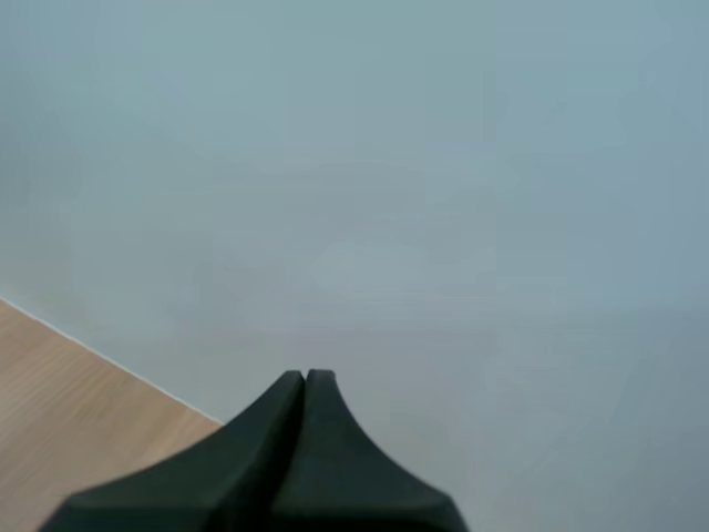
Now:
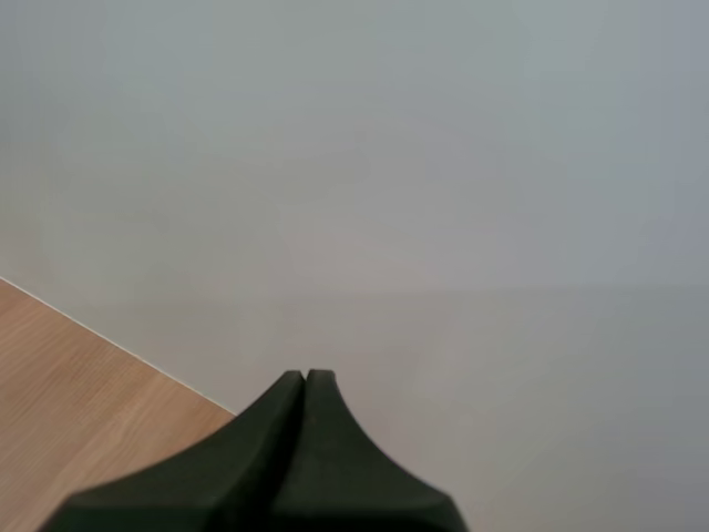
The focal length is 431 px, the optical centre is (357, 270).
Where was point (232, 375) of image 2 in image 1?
hidden
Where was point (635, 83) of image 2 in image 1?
out of view
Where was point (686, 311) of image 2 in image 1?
out of view
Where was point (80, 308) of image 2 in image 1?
[104, 343]
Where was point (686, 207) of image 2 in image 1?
out of view
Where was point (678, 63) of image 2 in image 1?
out of view
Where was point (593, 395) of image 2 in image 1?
out of view
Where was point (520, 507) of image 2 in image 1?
out of view
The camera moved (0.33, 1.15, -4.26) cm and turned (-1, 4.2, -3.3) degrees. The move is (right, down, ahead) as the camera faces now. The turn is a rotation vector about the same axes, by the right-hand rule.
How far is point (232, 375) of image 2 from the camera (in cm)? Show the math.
Match in image 1: hidden, so can't triangulate
Depth ~ 44.5 cm
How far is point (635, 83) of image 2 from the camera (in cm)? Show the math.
Match in image 1: out of view, so can't triangulate
Depth ~ 16.3 cm
